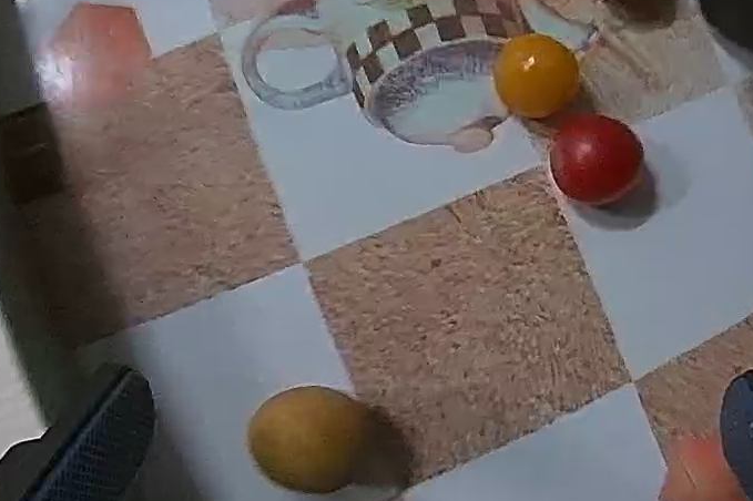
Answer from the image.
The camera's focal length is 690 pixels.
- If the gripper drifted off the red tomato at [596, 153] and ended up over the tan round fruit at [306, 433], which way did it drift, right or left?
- Left
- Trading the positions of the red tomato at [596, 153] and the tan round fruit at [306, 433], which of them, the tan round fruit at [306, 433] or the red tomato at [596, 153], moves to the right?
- The tan round fruit
